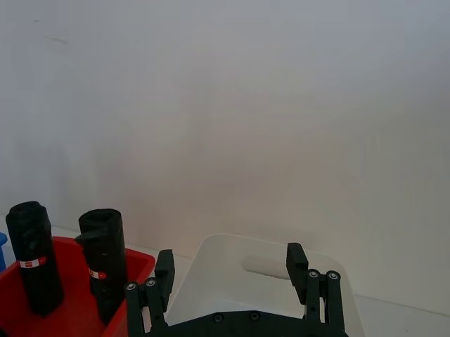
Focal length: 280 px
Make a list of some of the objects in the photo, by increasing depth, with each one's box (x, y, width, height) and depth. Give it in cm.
- black plastic bag roll: [75, 209, 52, 115], 31.0 cm
- black plastic bag roll: [6, 201, 57, 115], 32.1 cm
- red plastic bin: [0, 237, 155, 100], 37.6 cm
- white plastic bin: [166, 234, 199, 103], 41.0 cm

